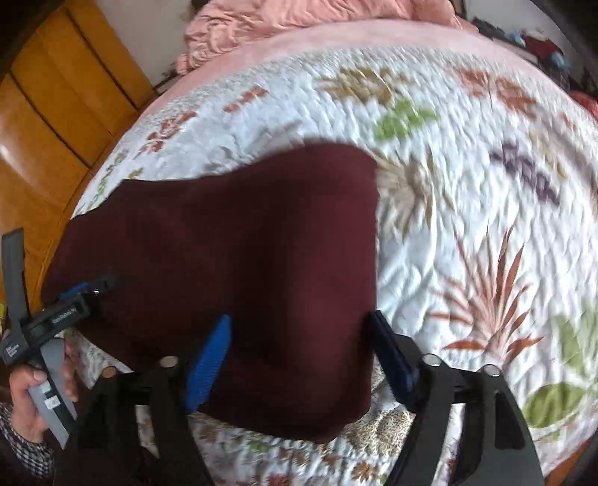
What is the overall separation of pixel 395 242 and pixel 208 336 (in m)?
0.120

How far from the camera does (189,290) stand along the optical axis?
0.132m

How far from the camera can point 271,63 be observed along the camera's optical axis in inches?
15.12

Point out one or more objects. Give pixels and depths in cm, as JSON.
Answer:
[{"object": "quilt", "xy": [467, 206], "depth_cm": 13.2}, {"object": "pants", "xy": [243, 243], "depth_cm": 13.0}]

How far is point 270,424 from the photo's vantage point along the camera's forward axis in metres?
0.096

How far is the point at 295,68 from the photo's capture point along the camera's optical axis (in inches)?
12.75

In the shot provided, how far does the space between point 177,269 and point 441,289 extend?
0.557ft

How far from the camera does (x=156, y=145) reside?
34.0cm

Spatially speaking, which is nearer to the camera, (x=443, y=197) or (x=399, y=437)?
(x=399, y=437)

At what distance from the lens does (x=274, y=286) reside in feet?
0.358

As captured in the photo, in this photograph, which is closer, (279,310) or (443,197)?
(279,310)

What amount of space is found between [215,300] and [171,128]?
419 mm

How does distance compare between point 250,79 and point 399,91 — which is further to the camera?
point 250,79

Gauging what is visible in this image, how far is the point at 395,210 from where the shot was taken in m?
0.147

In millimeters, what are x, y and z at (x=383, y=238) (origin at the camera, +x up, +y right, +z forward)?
(10, 55, 142)

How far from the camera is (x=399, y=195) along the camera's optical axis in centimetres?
15.1

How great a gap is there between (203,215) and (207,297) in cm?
6.1

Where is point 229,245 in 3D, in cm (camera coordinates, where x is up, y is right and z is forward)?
(0.5, -4.2, 13.4)
